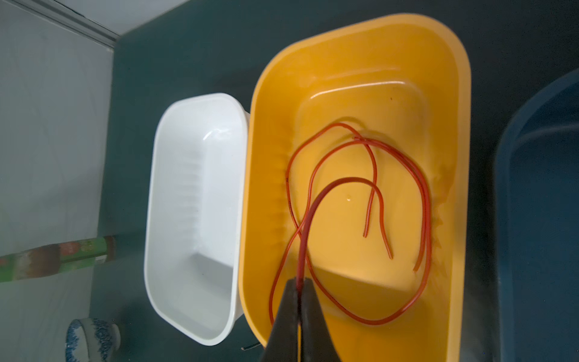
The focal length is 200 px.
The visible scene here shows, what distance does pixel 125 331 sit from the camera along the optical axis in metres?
0.41

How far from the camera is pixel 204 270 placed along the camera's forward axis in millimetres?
297

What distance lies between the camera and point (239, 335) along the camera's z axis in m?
0.27

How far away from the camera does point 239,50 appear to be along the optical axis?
299 mm

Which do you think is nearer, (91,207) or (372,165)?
(372,165)

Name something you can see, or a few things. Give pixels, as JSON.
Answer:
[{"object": "red cable", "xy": [345, 181]}]

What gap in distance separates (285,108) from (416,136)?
12.9cm

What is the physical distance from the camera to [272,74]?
0.19 metres

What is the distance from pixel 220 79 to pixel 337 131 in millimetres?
213

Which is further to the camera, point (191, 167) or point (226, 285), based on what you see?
point (191, 167)

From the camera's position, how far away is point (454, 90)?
0.12m

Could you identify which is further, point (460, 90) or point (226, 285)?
point (226, 285)

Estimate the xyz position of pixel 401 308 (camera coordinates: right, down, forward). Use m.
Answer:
(0.089, 0.109, 0.177)

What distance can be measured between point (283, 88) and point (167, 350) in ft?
1.43

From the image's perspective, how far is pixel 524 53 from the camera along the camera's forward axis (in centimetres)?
15.0

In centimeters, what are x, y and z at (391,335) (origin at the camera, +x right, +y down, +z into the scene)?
(7.8, 12.8, 17.2)

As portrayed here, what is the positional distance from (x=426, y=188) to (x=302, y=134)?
132mm

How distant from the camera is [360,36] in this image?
151mm
